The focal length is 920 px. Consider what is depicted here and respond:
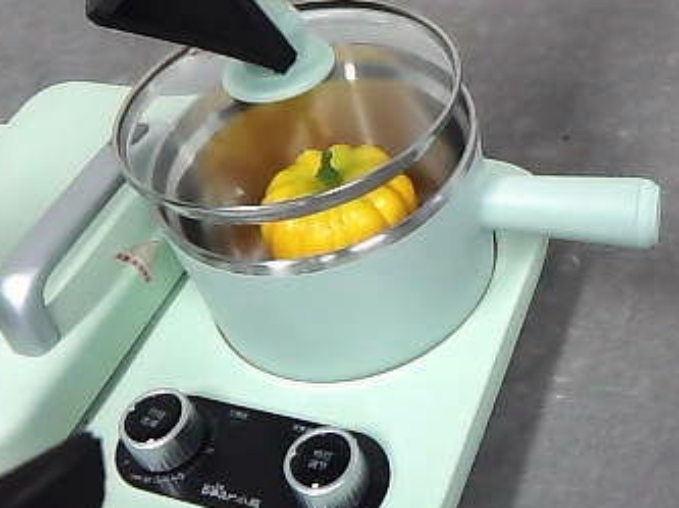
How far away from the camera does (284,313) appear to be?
411 millimetres

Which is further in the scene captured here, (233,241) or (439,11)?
(439,11)

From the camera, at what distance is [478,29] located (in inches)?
28.08

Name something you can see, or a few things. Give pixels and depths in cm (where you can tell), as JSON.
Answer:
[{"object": "small steamer", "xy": [345, 294], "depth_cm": 40.1}, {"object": "pumpkin", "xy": [339, 215], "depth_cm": 39.4}, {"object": "lid", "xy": [294, 111]}]

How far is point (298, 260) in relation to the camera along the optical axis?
1.264 feet

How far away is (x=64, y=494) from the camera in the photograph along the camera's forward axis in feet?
0.38

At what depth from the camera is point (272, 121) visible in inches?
18.27

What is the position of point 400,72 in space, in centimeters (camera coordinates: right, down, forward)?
(3.0, -8.9, 44.6)

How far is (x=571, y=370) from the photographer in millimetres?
478

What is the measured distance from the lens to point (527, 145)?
608mm

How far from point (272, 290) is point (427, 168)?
0.09 m

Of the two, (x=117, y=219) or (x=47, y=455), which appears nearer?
(x=47, y=455)

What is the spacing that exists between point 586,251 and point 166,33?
27.2cm

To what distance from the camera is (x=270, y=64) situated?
1.383ft

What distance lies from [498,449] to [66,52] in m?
0.56

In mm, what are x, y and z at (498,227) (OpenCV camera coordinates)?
(74, -12, 423)

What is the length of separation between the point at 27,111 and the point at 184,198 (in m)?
0.21

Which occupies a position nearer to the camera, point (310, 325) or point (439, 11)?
point (310, 325)
